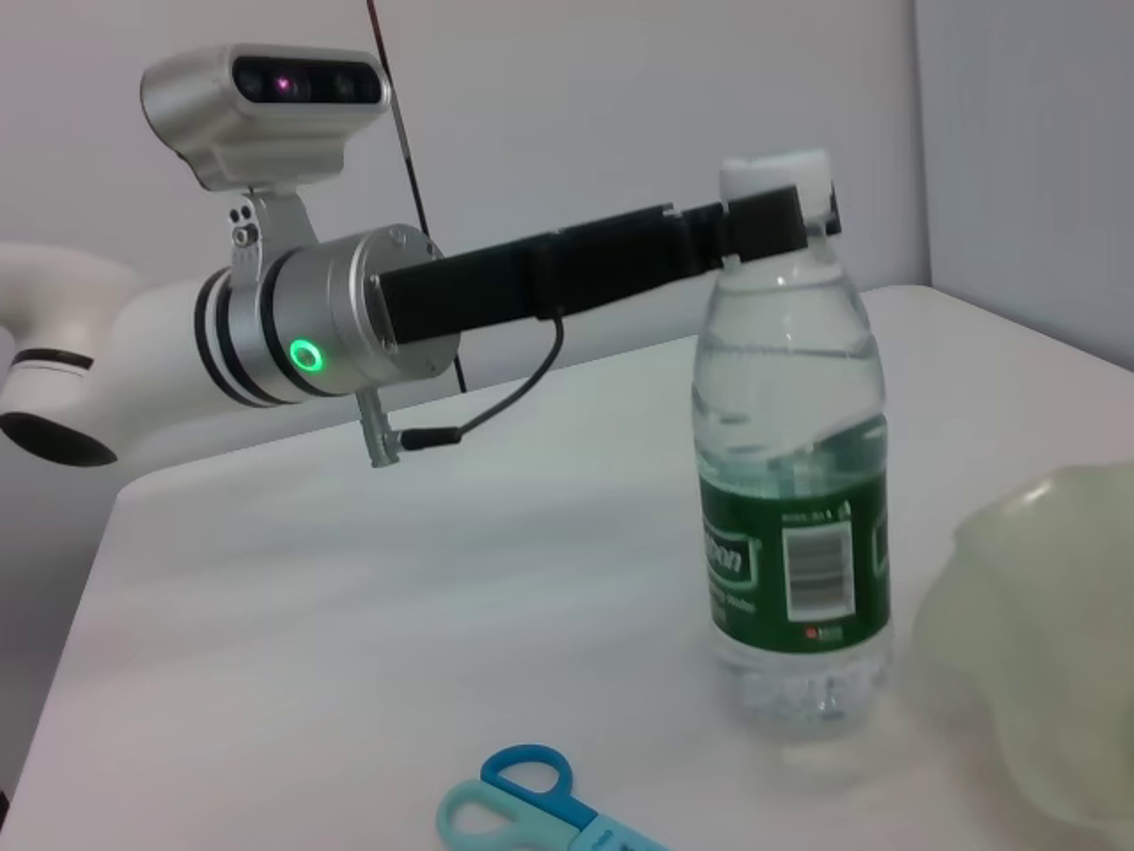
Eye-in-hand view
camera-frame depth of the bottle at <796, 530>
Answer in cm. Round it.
32 centimeters
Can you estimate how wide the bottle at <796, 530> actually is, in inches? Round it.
2 inches
